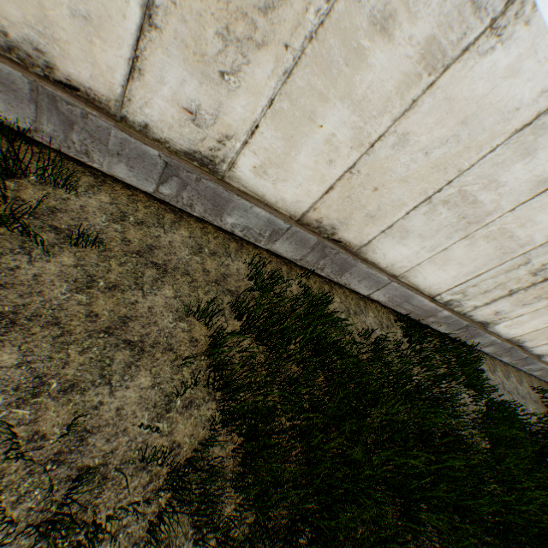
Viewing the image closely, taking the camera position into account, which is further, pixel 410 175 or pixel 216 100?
pixel 410 175

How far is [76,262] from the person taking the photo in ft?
9.01

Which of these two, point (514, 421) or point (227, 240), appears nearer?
point (227, 240)

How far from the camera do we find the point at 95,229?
3047mm

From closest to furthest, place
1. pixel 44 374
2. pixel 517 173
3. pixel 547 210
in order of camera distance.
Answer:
pixel 44 374 < pixel 517 173 < pixel 547 210

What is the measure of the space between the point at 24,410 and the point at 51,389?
192 mm

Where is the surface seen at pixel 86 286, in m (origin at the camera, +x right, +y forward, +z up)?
(-1.84, 2.68, -0.12)

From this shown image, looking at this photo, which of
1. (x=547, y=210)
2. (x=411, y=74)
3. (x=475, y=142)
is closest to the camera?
(x=411, y=74)

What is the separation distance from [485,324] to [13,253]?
8.74 meters

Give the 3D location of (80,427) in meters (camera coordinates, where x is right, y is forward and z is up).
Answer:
(-1.50, 2.12, -1.19)

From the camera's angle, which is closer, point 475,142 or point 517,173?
point 475,142

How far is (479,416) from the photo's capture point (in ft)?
18.3

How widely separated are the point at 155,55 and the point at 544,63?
3.63 m

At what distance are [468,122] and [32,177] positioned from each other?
4764mm

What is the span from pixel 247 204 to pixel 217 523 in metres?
3.29

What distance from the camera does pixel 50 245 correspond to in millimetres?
2689

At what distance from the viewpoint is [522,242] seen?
4.49 metres

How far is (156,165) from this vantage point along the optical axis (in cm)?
328

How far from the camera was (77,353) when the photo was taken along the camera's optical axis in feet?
7.74

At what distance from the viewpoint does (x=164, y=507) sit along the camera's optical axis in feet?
6.97

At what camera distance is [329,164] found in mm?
3354

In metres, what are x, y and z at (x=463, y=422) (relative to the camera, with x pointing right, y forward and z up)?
(3.50, 5.06, -2.74)

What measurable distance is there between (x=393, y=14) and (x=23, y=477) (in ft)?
14.6
